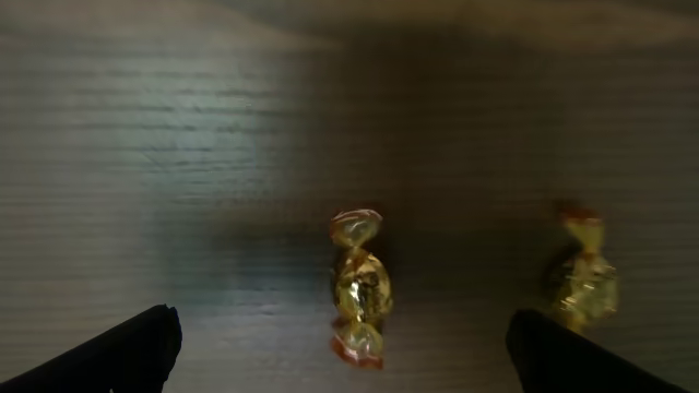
measured depth of the spot at (109, 202) - 115mm
the gold-wrapped candy at (358, 289) z distance from camera - 116mm
3D dist the gold-wrapped candy at (358, 289) to the spot at (458, 132) - 62mm
distance the spot at (571, 126) to the spot at (212, 181) - 123mm
the spot at (364, 260) z-depth - 118mm
the spot at (571, 126) depth (from camera) - 122mm
